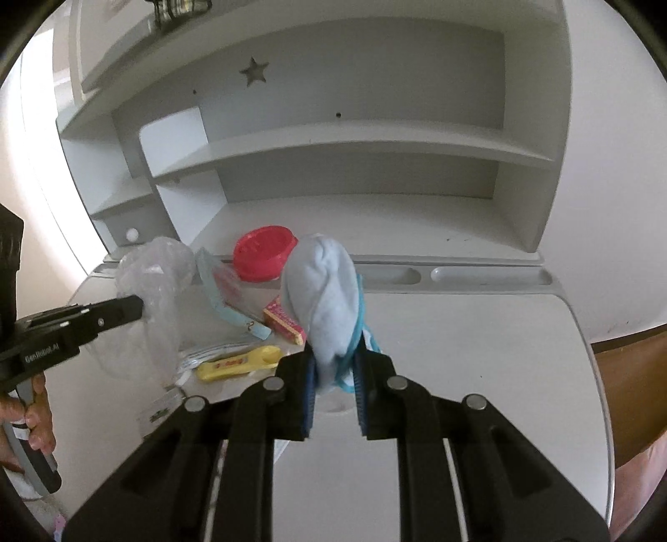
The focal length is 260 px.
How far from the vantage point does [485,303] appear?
0.199 meters

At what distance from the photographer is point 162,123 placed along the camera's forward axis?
254mm

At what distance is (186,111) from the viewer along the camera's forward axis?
0.299 m

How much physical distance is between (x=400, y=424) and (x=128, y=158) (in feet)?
2.125

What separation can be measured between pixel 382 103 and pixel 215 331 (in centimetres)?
35.7

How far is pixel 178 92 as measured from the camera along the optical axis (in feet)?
0.994

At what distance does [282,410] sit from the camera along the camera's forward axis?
64 mm

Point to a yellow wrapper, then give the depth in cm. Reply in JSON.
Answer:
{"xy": [238, 363], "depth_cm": 17.7}

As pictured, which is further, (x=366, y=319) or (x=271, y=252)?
(x=271, y=252)

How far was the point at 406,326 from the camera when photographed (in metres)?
0.197

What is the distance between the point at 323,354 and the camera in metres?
0.091

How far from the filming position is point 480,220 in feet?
0.974

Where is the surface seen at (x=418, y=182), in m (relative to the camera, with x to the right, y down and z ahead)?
(0.129, -0.138, 0.364)

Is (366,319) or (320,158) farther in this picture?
(320,158)

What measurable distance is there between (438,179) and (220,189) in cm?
37.4

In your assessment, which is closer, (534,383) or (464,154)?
(534,383)

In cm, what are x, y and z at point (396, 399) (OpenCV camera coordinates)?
(1.9, 3.9, 7.0)

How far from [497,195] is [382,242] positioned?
223 mm
